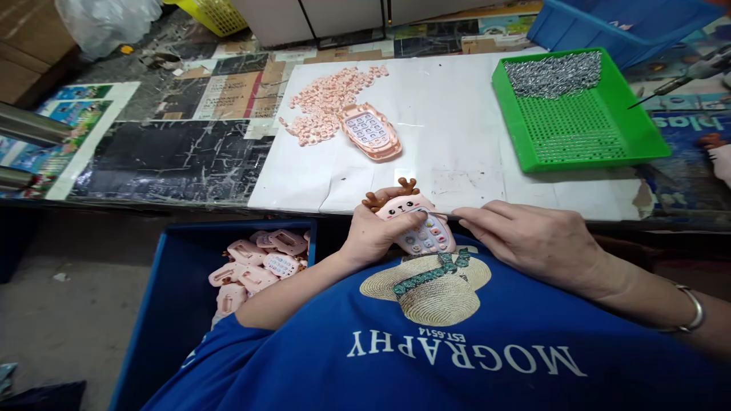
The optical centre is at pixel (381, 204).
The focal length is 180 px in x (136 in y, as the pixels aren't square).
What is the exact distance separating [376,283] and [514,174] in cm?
26.8

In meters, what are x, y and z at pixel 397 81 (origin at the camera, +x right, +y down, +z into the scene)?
(0.029, -0.304, 0.334)

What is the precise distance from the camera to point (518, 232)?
146mm

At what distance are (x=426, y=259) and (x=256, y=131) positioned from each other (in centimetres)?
40.8

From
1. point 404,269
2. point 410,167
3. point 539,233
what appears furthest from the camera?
point 410,167

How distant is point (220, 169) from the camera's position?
0.320 metres

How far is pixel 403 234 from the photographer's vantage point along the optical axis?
209 mm

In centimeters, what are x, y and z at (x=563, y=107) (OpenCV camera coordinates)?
(27.3, -19.6, 27.1)

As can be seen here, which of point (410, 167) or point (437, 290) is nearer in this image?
point (437, 290)

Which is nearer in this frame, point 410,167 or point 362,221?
point 362,221

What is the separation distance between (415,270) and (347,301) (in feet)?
0.248

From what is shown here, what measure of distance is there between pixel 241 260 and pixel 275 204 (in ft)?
1.363

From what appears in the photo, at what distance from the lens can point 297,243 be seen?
0.544m

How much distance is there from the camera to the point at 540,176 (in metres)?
0.250

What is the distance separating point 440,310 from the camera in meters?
0.144

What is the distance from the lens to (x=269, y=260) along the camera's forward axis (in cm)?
52.8

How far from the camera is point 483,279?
0.534ft

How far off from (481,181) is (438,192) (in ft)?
0.216

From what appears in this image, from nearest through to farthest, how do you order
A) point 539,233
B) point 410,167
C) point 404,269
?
point 539,233
point 404,269
point 410,167

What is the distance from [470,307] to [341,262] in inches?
5.16

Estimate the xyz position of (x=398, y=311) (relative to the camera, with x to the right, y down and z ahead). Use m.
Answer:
(0.013, 0.111, 0.142)

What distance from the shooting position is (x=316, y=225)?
429mm

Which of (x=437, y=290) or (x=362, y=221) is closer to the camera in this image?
(x=437, y=290)
